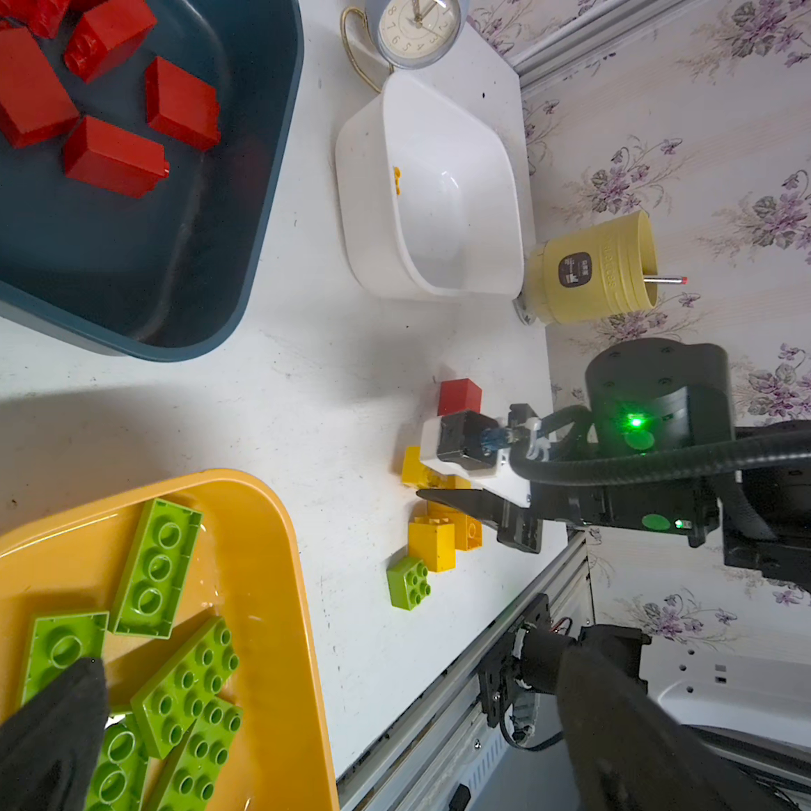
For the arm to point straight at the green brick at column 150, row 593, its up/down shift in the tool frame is 10.5 cm down.
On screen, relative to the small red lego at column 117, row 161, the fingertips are lower.
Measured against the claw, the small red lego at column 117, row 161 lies left.
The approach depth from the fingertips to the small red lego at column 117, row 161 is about 19.7 cm.
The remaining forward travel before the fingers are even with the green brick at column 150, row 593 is 12.3 cm.
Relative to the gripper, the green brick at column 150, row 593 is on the left.
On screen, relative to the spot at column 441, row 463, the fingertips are lower.
